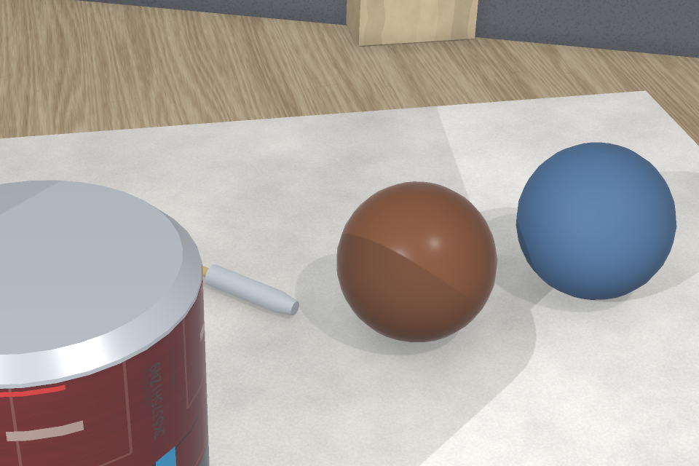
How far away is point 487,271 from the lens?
403mm

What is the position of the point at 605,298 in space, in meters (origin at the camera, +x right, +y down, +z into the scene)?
(0.090, 0.023, 0.436)

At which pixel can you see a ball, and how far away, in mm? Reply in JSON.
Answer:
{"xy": [596, 220], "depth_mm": 414}

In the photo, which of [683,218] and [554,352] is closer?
[554,352]

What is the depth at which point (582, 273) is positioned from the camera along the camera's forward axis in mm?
422

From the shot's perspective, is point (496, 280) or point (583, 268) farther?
point (496, 280)

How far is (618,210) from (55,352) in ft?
0.756

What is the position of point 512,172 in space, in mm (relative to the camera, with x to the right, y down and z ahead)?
(69, -25, 526)

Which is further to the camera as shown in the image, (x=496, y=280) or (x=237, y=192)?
(x=237, y=192)

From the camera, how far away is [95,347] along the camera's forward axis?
24.1 cm

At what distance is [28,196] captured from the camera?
285 millimetres

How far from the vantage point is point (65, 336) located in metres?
0.242

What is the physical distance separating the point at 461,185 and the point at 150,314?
282 mm

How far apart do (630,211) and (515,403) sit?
75 mm

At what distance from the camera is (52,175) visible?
0.511 meters

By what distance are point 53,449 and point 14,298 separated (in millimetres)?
31

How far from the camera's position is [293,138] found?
545 mm

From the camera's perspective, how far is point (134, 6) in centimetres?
268.4
